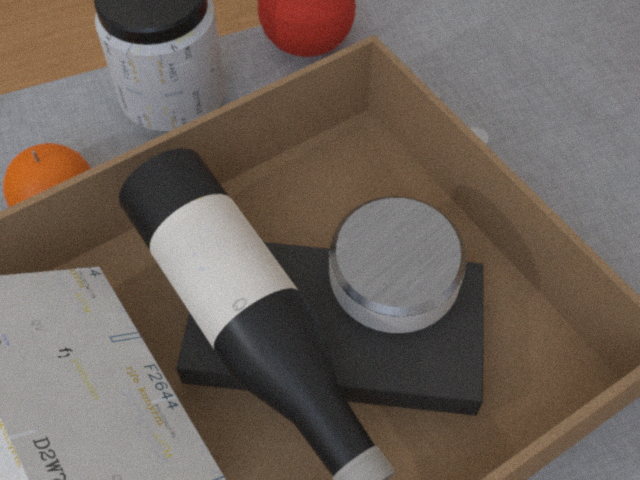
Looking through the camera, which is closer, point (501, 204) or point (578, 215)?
point (501, 204)

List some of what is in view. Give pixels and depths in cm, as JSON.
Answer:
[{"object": "can", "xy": [396, 264], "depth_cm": 47.8}]

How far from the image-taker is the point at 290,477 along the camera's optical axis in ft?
1.537

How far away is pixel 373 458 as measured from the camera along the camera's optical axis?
0.415 metres

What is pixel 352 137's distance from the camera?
614 mm

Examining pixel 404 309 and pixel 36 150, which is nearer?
pixel 404 309

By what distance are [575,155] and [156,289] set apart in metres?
0.334

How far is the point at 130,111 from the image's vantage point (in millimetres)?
609

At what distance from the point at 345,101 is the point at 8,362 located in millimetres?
320

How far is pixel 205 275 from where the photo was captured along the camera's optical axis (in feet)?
1.462

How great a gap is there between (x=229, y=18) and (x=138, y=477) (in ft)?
5.508

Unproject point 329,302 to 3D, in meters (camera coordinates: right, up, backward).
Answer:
(0.006, -0.040, -0.505)

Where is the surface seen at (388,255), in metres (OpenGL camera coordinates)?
(0.042, -0.010, -0.481)

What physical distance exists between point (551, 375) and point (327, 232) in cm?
18.2

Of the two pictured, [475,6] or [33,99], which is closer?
[33,99]

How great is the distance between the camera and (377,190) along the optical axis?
0.586 meters

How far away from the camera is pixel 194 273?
1.473 feet

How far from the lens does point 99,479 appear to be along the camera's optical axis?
14.87 inches
